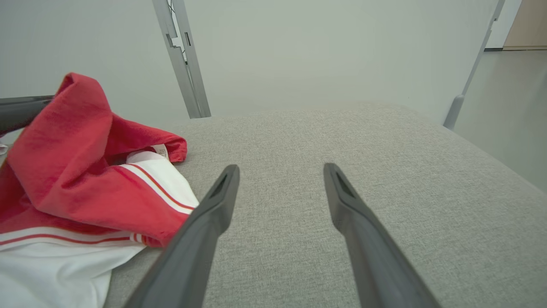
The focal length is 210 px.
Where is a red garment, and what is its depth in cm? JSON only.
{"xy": [67, 193], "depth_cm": 15.3}
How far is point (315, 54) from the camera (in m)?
0.664
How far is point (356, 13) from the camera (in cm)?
61.2
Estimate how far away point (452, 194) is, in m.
0.229
